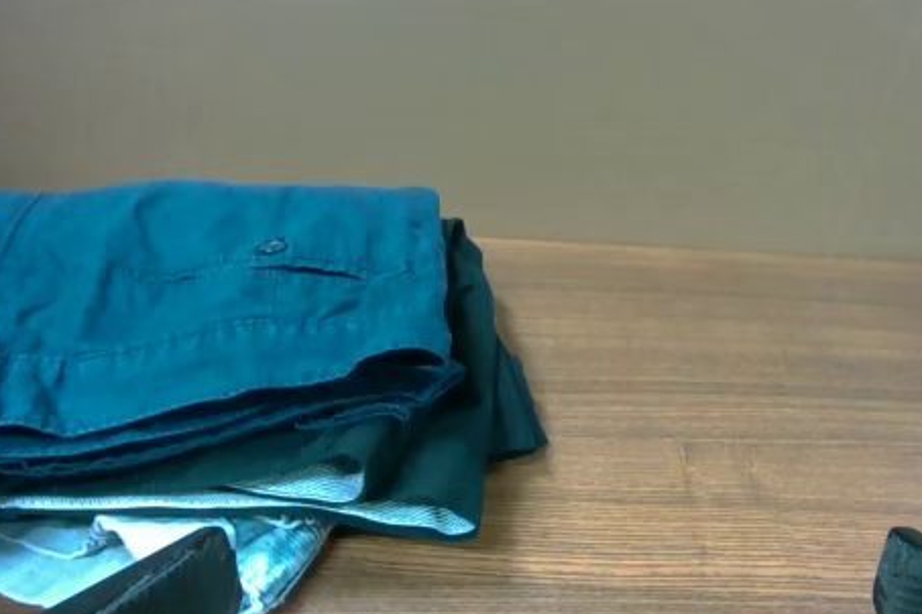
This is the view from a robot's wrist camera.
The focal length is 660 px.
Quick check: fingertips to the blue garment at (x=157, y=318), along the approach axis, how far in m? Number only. 0.198
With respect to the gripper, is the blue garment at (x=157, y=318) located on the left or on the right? left
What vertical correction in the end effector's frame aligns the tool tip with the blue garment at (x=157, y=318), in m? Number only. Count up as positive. -0.055
